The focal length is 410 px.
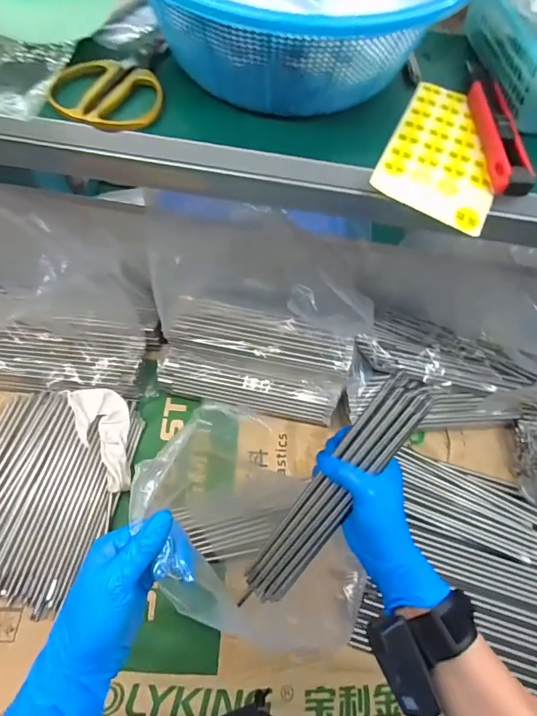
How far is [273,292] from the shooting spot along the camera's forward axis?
0.591 meters

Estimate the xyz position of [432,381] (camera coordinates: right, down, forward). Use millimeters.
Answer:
(259, 37, 654)

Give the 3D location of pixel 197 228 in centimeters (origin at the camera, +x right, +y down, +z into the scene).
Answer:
(-8.7, -15.8, 50.6)

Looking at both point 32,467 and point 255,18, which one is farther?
point 32,467

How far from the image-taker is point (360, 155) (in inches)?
14.11

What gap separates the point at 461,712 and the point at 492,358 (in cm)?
48.5

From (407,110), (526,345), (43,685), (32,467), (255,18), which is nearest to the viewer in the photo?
(43,685)

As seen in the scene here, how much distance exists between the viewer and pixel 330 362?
0.623 m

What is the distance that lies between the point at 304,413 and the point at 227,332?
177mm

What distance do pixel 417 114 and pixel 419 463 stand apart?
0.477 metres

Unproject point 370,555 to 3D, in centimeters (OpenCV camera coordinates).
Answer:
(9.1, 17.6, 36.8)

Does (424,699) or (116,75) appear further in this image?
(116,75)

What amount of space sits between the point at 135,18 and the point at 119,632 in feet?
1.789

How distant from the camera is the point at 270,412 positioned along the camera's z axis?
67.2cm

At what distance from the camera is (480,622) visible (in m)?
0.560

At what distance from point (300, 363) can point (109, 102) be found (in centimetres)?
40.5

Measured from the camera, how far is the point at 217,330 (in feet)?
2.080

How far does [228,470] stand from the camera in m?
0.642

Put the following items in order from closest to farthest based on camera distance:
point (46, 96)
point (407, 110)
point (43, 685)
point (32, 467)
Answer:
point (43, 685) → point (46, 96) → point (407, 110) → point (32, 467)

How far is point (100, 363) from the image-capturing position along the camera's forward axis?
0.643m

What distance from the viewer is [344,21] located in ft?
0.953

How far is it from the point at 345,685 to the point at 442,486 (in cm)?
29.4

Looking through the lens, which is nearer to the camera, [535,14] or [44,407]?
[535,14]
